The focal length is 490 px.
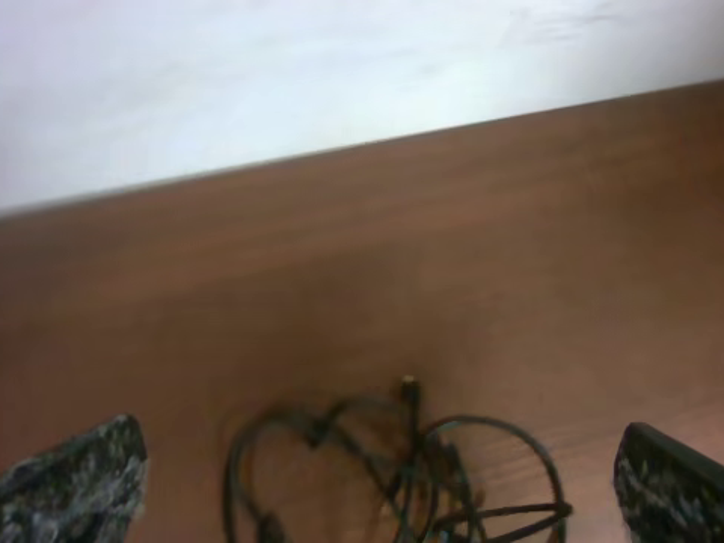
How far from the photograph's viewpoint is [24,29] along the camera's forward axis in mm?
418

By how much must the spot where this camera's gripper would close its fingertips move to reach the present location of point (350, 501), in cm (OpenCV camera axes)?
(-1.4, 16.3, 32.3)

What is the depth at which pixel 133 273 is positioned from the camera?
53.1 centimetres

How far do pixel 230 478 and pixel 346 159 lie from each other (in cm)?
38.1

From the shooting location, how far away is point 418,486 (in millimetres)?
423

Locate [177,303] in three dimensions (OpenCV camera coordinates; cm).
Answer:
(-18.8, 3.3, 51.2)

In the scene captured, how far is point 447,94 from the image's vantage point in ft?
1.932

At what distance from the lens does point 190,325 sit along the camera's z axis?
500mm

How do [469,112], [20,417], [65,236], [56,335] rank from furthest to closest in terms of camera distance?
1. [469,112]
2. [65,236]
3. [56,335]
4. [20,417]

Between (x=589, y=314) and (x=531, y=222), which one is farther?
(x=531, y=222)

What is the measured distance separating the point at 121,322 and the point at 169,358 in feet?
0.220

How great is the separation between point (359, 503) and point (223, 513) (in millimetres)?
114

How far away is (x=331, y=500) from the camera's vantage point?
41.9 cm

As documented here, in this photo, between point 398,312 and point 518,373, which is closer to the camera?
point 518,373

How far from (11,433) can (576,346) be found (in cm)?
53.5

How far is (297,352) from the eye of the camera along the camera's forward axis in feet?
1.595

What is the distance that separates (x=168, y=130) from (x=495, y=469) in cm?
47.4

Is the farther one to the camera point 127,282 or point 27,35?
point 127,282

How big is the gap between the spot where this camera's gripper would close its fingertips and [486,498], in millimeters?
377

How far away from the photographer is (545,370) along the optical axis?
0.475m

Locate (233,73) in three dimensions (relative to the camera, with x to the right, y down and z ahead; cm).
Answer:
(-12.8, -19.8, 49.7)

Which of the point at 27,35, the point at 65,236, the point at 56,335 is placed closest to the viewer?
the point at 27,35

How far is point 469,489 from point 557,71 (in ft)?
1.647

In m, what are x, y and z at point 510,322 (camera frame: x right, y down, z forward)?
(0.155, 0.053, 0.502)

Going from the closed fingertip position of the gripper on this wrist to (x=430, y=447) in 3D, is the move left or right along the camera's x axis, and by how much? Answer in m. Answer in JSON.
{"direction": "right", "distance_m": 0.058}

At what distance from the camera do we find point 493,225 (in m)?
0.564

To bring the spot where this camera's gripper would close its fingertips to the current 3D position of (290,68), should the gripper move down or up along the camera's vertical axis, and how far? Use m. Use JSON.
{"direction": "up", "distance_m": 0.243}
